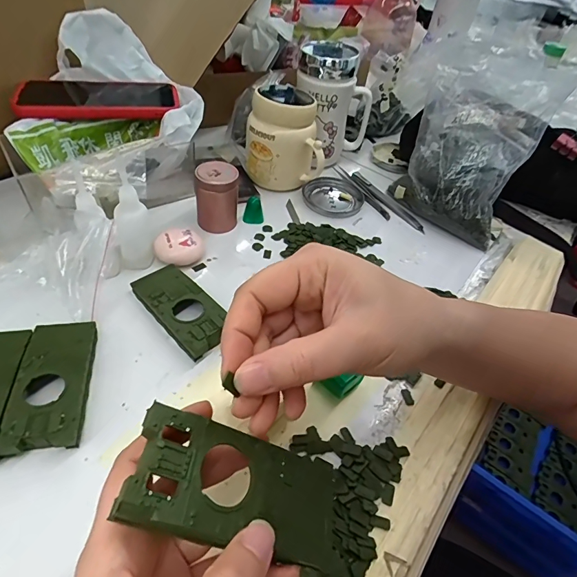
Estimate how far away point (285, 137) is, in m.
0.453
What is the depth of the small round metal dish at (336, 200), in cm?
51.6
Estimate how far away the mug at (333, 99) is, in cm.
53.1
